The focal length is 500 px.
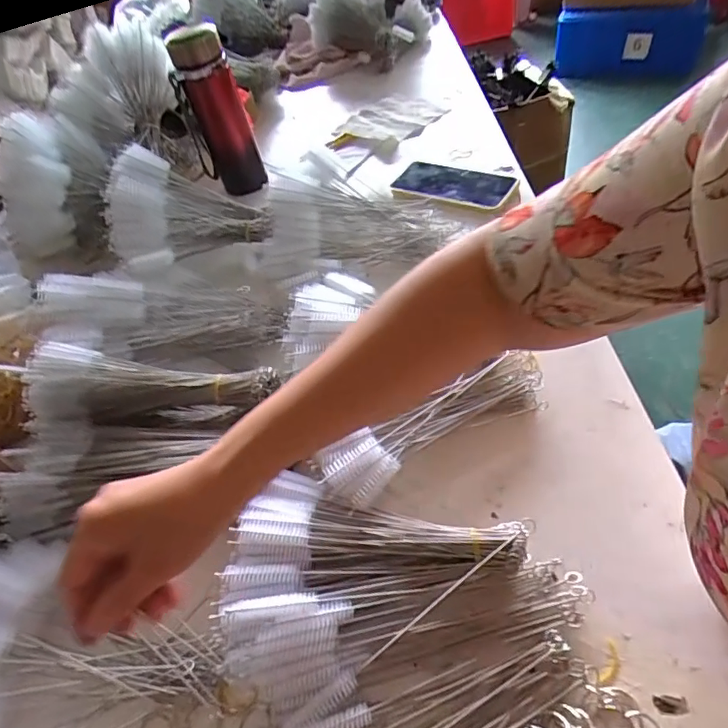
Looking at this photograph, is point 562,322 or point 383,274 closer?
point 562,322

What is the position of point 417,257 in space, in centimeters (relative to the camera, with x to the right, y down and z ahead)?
(6.2, -12.4, 57.9)

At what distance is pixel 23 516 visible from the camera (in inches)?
15.50

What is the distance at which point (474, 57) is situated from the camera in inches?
58.61

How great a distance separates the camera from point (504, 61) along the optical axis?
4.724 feet

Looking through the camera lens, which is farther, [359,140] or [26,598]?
[359,140]

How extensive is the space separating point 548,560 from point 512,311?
184 mm

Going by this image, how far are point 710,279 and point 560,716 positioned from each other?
10.06 inches

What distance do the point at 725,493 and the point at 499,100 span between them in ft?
4.210

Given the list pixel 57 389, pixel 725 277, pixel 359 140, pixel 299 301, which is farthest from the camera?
pixel 359 140

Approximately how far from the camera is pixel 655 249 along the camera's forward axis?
0.764ft

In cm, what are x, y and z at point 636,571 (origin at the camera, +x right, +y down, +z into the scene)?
(18.8, 14.3, 34.4)

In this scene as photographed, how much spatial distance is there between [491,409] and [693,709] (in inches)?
9.10

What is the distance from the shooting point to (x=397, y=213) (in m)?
0.620

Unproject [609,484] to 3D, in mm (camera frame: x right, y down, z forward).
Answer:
(191, 94, 389)

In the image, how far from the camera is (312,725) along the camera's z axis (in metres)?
0.295

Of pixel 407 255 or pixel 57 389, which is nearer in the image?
pixel 57 389

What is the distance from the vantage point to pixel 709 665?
302 mm

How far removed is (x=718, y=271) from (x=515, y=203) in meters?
0.443

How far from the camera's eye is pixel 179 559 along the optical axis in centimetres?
28.7

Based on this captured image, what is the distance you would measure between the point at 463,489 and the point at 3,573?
349mm

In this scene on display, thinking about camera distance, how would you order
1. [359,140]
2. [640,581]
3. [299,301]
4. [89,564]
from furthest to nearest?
[359,140]
[299,301]
[640,581]
[89,564]

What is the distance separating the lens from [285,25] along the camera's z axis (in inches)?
40.38
